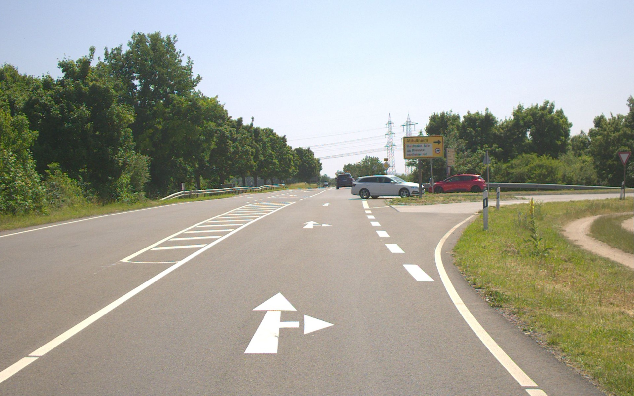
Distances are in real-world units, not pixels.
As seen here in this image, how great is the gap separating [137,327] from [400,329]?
2.62 meters

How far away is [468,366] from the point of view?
9163 millimetres

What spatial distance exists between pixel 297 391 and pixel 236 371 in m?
0.85

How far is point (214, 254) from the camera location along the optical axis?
2103cm

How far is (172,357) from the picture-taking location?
9.36 metres

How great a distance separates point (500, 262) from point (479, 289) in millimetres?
4558

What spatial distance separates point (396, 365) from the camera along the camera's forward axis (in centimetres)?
911

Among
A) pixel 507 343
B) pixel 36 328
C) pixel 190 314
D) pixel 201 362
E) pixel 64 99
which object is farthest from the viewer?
pixel 64 99

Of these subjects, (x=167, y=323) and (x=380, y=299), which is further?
(x=380, y=299)

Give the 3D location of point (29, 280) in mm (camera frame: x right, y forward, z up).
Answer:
(-3988, 15788, -1201)

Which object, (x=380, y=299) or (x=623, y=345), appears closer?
(x=623, y=345)

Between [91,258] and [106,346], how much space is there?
33.3ft

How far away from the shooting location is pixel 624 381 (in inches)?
325

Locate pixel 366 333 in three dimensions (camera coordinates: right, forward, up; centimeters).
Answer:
(49, 1080, -133)

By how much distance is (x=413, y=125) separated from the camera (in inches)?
2488

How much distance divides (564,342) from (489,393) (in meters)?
2.68

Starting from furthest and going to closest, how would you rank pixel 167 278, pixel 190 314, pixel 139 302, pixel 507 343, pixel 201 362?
pixel 167 278, pixel 139 302, pixel 190 314, pixel 507 343, pixel 201 362

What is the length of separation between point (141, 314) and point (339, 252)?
10147 millimetres

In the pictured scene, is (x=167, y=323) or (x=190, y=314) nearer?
(x=167, y=323)

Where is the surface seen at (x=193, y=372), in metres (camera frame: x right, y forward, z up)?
(-0.94, 8.73, -1.37)

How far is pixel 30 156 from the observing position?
155 ft

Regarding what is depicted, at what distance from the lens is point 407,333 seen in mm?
10842

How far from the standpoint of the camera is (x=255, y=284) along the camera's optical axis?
15.5 m
